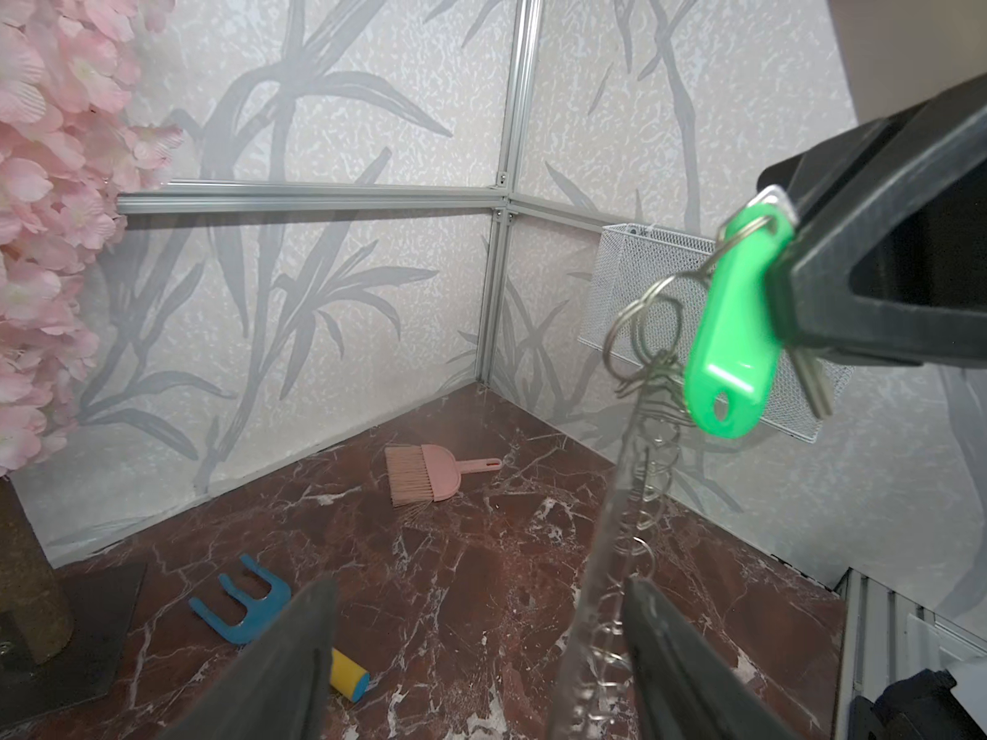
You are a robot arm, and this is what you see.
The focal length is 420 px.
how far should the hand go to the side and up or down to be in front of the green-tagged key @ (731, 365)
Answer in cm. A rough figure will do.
5 cm to the right and 5 cm up
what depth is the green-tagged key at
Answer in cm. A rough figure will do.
9 cm
